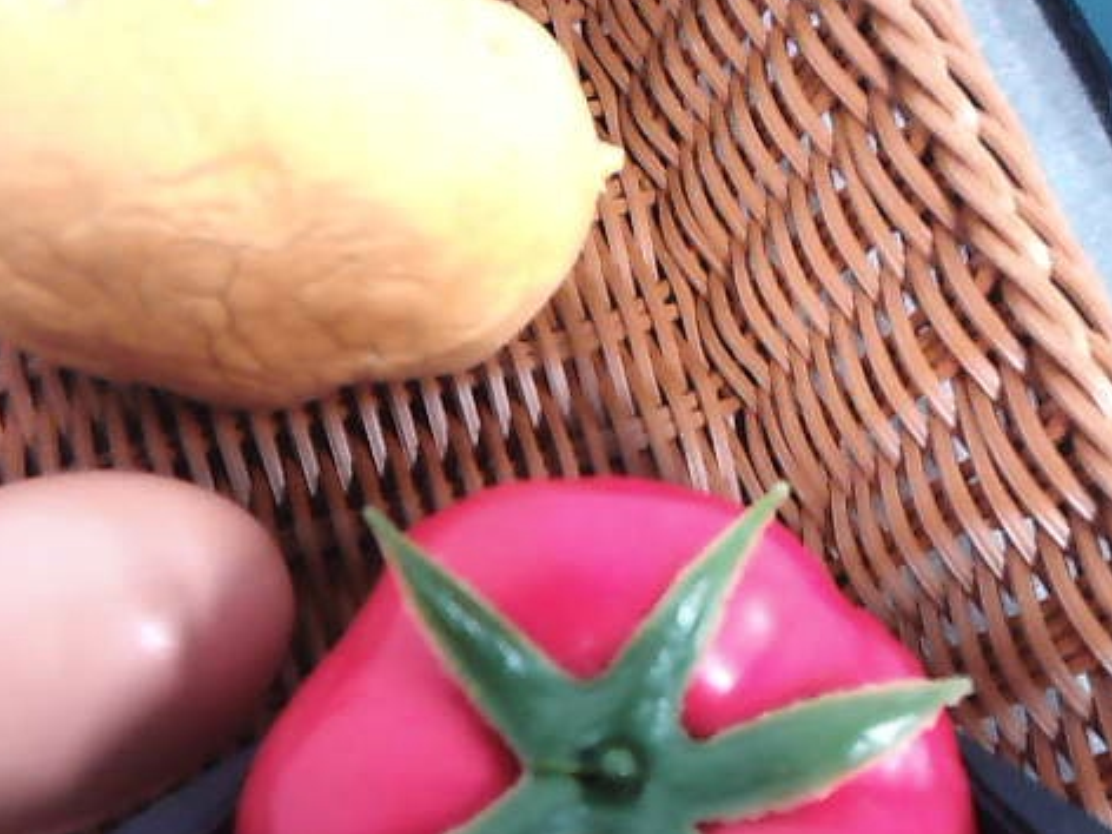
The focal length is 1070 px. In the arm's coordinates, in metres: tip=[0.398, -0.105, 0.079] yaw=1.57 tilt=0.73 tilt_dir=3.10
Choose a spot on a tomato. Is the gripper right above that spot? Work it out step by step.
Tomato: pixel (606, 795)
Spot straight below the gripper: (620, 767)
Error right in the picture ≈ -0.003 m
Error up in the picture ≈ -0.008 m
Picture right, in the arm's axes = (cos(yaw), sin(yaw)) = (cos(1.57), sin(1.57)) = (0.001, 1.000)
Picture up, in the arm's axes = (-sin(yaw), cos(yaw)) = (-1.000, 0.001)
Move = error right × picture right + error up × picture up = -0.003 × (0.001, 1.000) + (-0.008) × (-1.000, 0.001) = (0.008, -0.003) m
New position = tip + move = (0.398, -0.105) + (0.008, -0.003) = (0.406, -0.108) m
Length of the move = √(0.008² + (-0.003)²) = 0.009 m
Lined up (within 0.02 m)? 0.009 < 0.02, so yes
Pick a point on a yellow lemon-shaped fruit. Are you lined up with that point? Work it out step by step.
Yellow lemon-shaped fruit: pixel (229, 156)
Spot straight below the gripper: (620, 767)
Error right in the picture ≈ -0.046 m
Error up in the picture ≈ 0.066 m
Picture right, in the arm's axes = (cos(yaw), sin(yaw)) = (cos(1.57), sin(1.57)) = (0.001, 1.000)
Picture up, in the arm's axes = (-sin(yaw), cos(yaw)) = (-1.000, 0.001)
Move = error right × picture right + error up × picture up = -0.046 × (0.001, 1.000) + 0.066 × (-1.000, 0.001) = (-0.066, -0.046) m
New position = tip + move = (0.398, -0.105) + (-0.066, -0.046) = (0.332, -0.151) m
Length of the move = √((-0.066)² + (-0.046)²) = 0.080 m
Lined up (within 0.02 m)? 0.080 ≥ 0.02, so no
